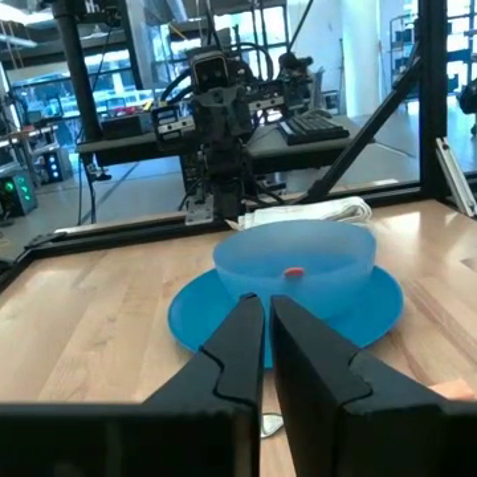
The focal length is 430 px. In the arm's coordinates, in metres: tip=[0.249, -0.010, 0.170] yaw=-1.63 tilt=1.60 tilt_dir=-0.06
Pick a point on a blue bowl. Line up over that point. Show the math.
Blue bowl: at (306, 244)
Where the gripper would land: below the picture
Error right in the picture ≈ 0.063 m
Error up in the picture ≈ 0.392 m
Picture right, in the arm's axes = (cos(yaw), sin(yaw)) = (cos(-1.63), sin(-1.63)) = (-0.059, -0.998)
Picture up, in the arm's axes = (-sin(yaw), cos(yaw)) = (0.998, -0.059)
Move = error right * picture right + error up * picture up = 0.063 * (-0.059, -0.998) + 0.392 * (0.998, -0.059) = (0.387, -0.086) m
Target = tip + move = (0.249, -0.010) + (0.387, -0.086) = (0.636, -0.096) m
Length of the move = sqrt(0.387^2 + (-0.086)^2) = 0.396 m
Lined up already (within 0.02 m)? 0.396 >= 0.02, so no
